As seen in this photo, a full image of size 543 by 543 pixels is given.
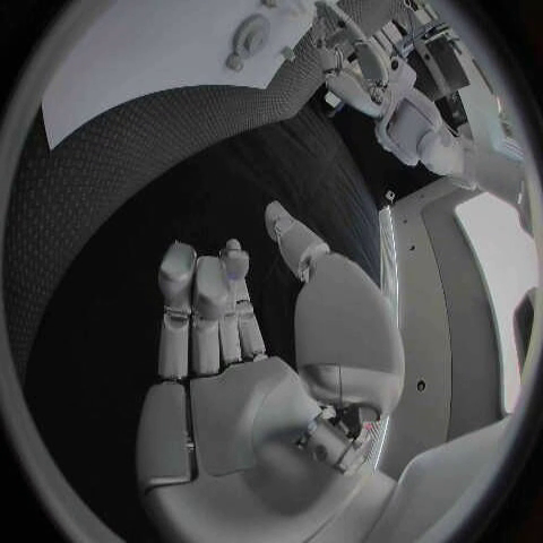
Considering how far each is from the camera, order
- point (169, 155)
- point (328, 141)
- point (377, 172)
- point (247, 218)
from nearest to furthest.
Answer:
point (169, 155) → point (247, 218) → point (328, 141) → point (377, 172)

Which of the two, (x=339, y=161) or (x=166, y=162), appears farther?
(x=339, y=161)

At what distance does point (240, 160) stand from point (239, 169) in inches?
2.33

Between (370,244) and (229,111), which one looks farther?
(370,244)

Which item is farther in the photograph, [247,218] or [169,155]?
[247,218]

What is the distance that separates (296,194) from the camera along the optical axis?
1.03 meters

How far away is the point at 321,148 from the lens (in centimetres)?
139.1

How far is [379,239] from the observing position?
2.06m

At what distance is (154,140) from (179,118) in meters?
0.05

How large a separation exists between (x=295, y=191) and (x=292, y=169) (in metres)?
0.17

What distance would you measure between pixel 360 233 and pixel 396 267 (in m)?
0.87

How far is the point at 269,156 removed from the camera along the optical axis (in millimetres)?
933

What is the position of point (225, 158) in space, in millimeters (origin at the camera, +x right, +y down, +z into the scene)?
(-228, -498, 740)

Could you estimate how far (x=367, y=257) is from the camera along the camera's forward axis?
1609 mm

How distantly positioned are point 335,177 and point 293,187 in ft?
2.54

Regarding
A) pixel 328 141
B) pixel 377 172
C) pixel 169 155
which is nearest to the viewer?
pixel 169 155

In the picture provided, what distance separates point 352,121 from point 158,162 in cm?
273.7

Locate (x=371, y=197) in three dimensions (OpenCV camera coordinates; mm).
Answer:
(1847, -1042, 2196)

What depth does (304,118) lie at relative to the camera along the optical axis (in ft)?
4.39

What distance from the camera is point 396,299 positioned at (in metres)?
1.57

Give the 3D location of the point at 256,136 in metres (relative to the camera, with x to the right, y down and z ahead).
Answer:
(-0.073, -0.744, 0.892)

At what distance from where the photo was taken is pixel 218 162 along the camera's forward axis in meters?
0.71

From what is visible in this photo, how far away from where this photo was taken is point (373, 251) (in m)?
1.79
